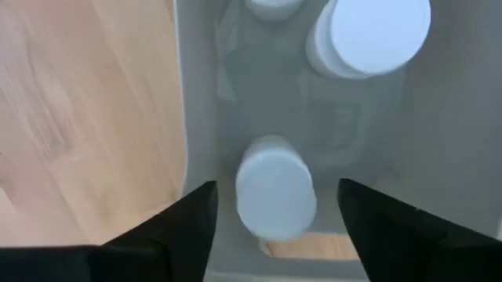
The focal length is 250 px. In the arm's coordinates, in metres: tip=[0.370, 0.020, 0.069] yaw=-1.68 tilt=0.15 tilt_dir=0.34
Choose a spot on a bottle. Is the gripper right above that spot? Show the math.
Bottle: pixel (274, 195)
Spot straight below the gripper: (276, 187)
Gap right in the picture: about -0.002 m
Gap up in the picture: about -0.002 m
Picture right, in the arm's axes = (cos(yaw), sin(yaw)) = (cos(-1.68), sin(-1.68)) = (-0.109, -0.994)
Picture up, in the arm's axes = (-sin(yaw), cos(yaw)) = (0.994, -0.109)
Move = gap right * picture right + gap up * picture up = -0.002 * (-0.109, -0.994) + (-0.002) * (0.994, -0.109) = (-0.002, 0.002) m
New position = tip + move = (0.370, 0.020) + (-0.002, 0.002) = (0.368, 0.022) m
Length of the move = sqrt((-0.002)^2 + 0.002^2) = 0.003 m
Lined up (within 0.02 m)? 0.003 < 0.02, so yes
